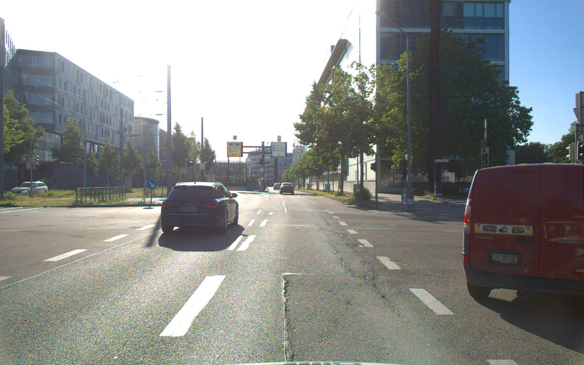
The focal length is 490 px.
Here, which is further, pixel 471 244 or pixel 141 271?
pixel 141 271

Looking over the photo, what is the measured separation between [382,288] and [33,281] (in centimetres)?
524

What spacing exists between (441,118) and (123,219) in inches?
1355

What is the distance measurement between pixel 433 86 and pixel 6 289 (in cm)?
4134

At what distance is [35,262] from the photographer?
359 inches

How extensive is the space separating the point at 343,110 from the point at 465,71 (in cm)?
1478

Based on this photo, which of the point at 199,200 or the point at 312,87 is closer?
the point at 199,200

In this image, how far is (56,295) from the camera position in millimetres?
6599

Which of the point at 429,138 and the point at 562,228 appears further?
the point at 429,138

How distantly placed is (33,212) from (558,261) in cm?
2316

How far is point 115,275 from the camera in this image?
7888 mm

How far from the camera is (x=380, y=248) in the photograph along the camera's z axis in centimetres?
1146

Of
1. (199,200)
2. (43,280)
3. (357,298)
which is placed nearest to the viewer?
(357,298)

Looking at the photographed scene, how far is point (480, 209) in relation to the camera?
6.06 meters

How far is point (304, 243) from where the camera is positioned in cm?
1223

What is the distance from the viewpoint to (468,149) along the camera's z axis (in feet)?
155

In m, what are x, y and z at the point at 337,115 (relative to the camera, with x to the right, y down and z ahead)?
(3.10, -4.67, 37.40)

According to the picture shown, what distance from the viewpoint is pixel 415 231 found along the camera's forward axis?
50.6ft

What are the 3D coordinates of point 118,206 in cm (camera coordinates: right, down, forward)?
(-995, 145, 2747)

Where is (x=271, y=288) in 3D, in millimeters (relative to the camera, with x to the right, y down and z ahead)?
(-374, 1519, 7210)

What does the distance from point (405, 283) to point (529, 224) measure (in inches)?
107

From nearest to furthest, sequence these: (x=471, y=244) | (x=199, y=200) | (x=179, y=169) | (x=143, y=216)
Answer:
(x=471, y=244) < (x=199, y=200) < (x=143, y=216) < (x=179, y=169)

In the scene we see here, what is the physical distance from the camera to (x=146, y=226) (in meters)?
16.2
